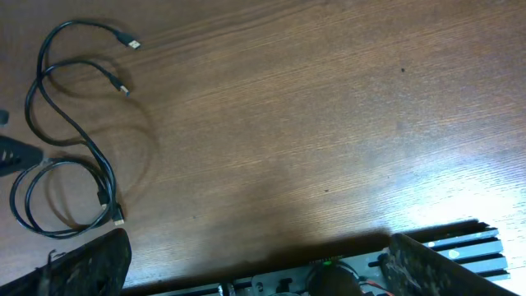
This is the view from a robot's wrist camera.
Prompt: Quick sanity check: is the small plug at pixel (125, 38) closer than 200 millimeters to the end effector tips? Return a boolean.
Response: False

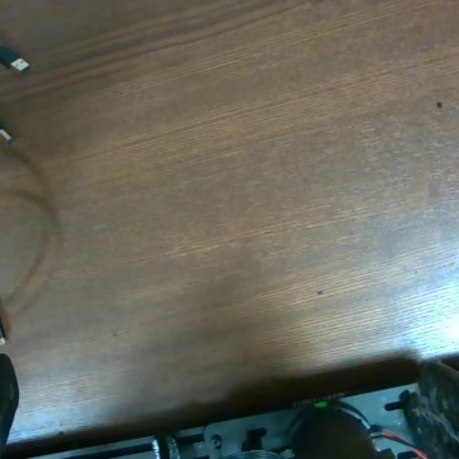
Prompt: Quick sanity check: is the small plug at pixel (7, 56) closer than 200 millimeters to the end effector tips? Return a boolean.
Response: False

